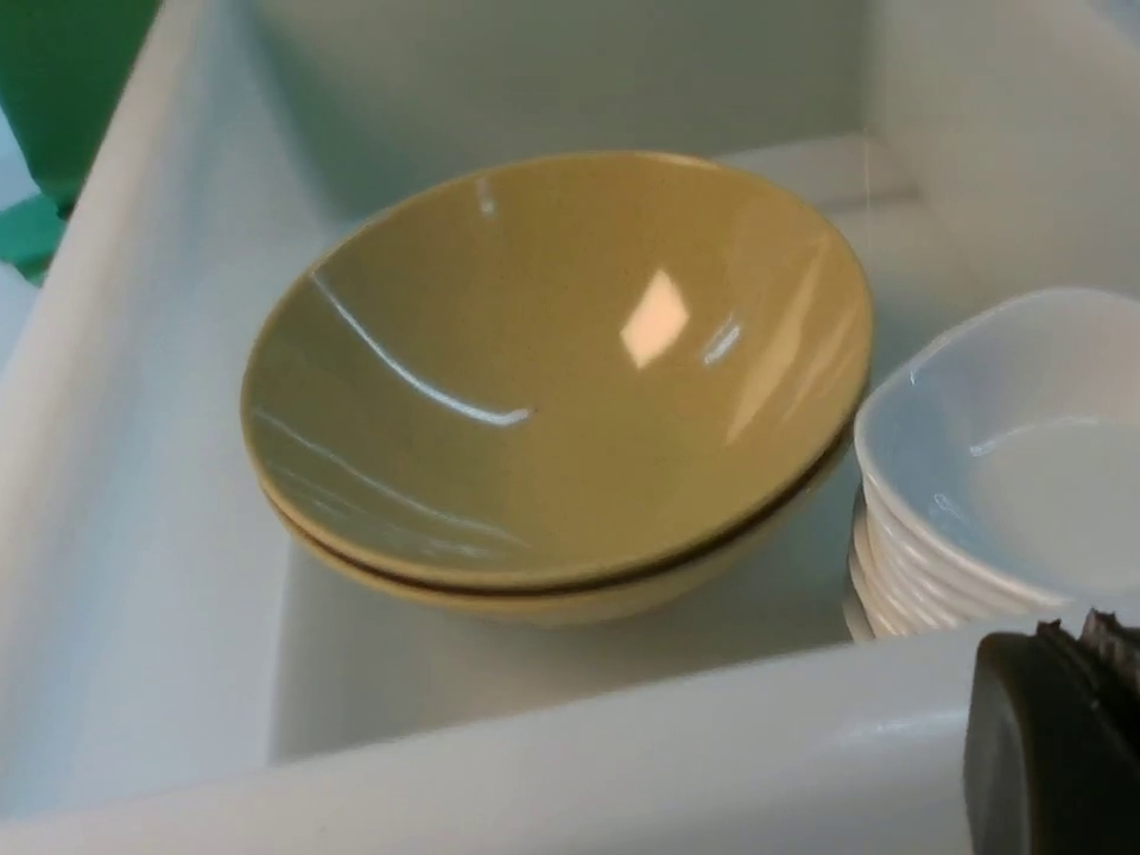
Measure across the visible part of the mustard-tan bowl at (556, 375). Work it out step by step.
Actual span ≈ 20.9 cm
Opposite edges: (242, 421), (871, 322)
Span in pixels = sqrt((871 - 242)^2 + (421 - 322)^2) = 637 px
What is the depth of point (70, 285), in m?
0.349
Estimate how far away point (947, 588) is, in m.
0.283
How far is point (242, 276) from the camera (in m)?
0.477
